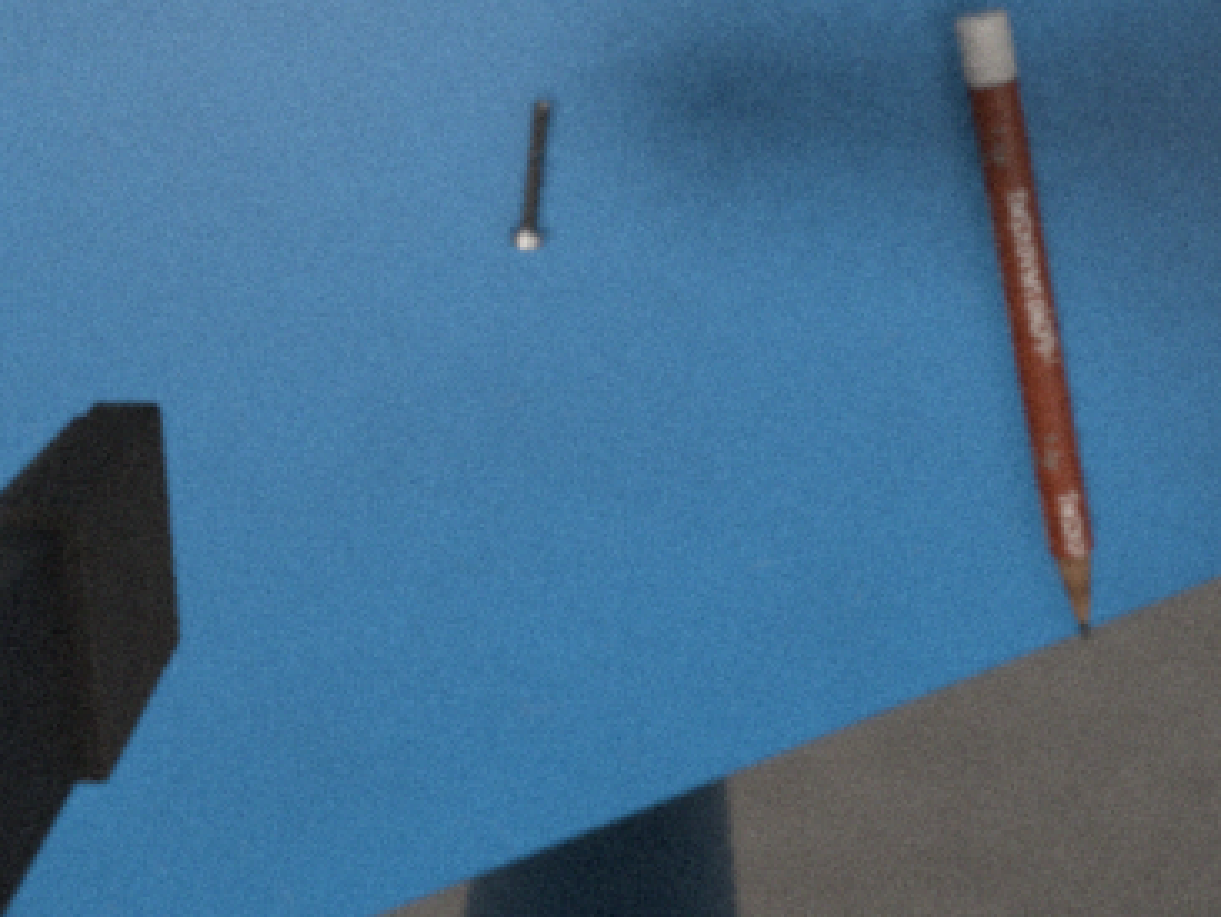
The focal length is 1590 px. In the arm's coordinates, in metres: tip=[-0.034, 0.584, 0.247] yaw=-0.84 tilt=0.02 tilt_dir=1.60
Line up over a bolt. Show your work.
Bolt: pixel (532, 181)
Going straight down, the gripper lands at: (679, 111)
Offset right in the image: about -0.030 m
Offset up in the image: about -0.014 m
Image right, in the arm's axes = (cos(yaw), sin(yaw)) = (cos(-0.84), sin(-0.84)) = (0.667, -0.745)
Image up, in the arm's axes = (-sin(yaw), cos(yaw)) = (0.745, 0.667)
Move = offset right * image right + offset up * image up = -0.030 * (0.667, -0.745) + (-0.014) * (0.745, 0.667) = (-0.030, 0.013) m
Goal = tip + move = (-0.034, 0.584) + (-0.030, 0.013) = (-0.064, 0.597) m
Length of the move = sqrt((-0.030)^2 + 0.013^2) = 0.033 m
Lined up before moving (within 0.02 m)? 0.033 >= 0.02, so no
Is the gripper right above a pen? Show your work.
Pen: pixel (1029, 298)
Going straight down, the gripper lands at: (679, 111)
Offset right in the image: about 0.074 m
Offset up in the image: about -0.036 m
Image right, in the arm's axes = (cos(yaw), sin(yaw)) = (cos(-0.84), sin(-0.84)) = (0.667, -0.745)
Image up, in the arm's axes = (-sin(yaw), cos(yaw)) = (0.745, 0.667)
Move = offset right * image right + offset up * image up = 0.074 * (0.667, -0.745) + (-0.036) * (0.745, 0.667) = (0.023, -0.079) m
Goal = tip + move = (-0.034, 0.584) + (0.023, -0.079) = (-0.011, 0.505) m
Length of the move = sqrt(0.023^2 + (-0.079)^2) = 0.082 m
Lined up (within 0.02 m)? 0.082 >= 0.02, so no
